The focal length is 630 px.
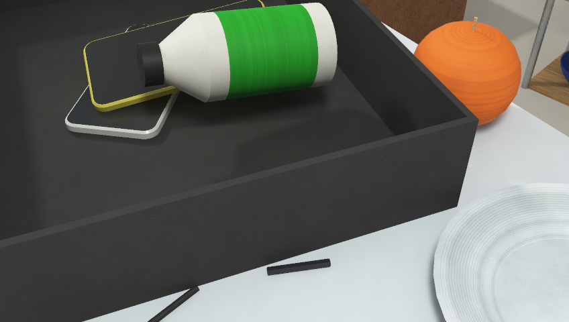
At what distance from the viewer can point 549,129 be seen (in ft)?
1.60

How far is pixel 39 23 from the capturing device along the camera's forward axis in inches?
24.02

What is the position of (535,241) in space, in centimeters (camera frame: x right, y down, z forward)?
(15.9, 5.1, 39.7)

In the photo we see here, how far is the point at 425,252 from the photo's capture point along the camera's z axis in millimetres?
396

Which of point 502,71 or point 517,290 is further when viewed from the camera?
point 502,71

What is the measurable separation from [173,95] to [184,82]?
0.261ft

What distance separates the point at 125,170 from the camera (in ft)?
1.48

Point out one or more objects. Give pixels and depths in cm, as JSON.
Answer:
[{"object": "bottle", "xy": [244, 52], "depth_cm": 42.5}]

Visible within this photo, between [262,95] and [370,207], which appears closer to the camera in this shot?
[370,207]

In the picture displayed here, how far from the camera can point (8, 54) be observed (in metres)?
0.57

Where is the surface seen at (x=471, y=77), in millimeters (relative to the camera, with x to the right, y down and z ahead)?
(130, -58, 437)

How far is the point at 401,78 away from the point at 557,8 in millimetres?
1728

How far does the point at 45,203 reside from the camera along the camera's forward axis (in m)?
0.43

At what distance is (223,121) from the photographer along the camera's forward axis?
493 millimetres

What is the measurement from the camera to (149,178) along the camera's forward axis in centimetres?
44.5

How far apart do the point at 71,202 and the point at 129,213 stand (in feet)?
0.41

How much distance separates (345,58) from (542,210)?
8.13 inches
